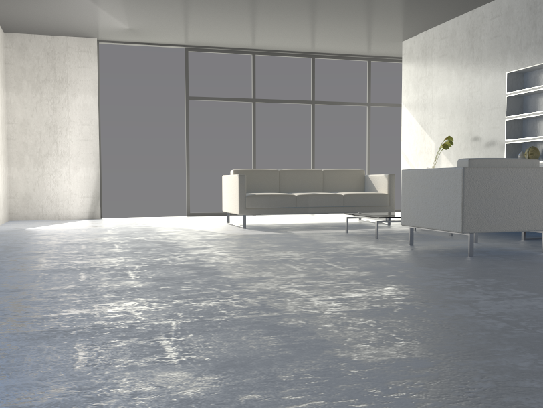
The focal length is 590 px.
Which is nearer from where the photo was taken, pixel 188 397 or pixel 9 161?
pixel 188 397

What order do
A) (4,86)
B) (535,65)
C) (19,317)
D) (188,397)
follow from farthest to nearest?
1. (4,86)
2. (535,65)
3. (19,317)
4. (188,397)

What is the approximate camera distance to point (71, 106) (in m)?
8.08

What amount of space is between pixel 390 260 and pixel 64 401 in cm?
274

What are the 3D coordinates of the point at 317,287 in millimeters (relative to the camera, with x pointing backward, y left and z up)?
(-2818, -217, -397)

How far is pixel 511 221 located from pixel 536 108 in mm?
2859

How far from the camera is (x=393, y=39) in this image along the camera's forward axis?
333 inches

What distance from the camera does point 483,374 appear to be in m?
1.55

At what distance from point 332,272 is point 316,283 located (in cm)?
39

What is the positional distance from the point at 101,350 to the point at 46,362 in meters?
0.17

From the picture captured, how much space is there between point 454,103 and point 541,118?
1274 mm

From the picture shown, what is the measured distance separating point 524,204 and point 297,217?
462 centimetres

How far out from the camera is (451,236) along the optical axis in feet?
18.1

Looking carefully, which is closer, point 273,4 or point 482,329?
point 482,329

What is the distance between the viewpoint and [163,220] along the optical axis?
785 cm

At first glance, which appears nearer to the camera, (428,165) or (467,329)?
(467,329)

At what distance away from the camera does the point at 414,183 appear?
4523mm

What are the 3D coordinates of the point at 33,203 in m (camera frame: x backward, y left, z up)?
(-7.97, 3.25, 0.01)

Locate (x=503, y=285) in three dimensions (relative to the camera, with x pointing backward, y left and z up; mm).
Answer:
(-2883, -1113, -392)

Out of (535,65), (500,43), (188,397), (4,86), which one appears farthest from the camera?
(4,86)

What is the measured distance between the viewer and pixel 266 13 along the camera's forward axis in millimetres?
7080

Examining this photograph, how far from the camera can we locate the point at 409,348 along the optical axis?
1.79m

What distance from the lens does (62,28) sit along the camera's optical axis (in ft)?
25.0
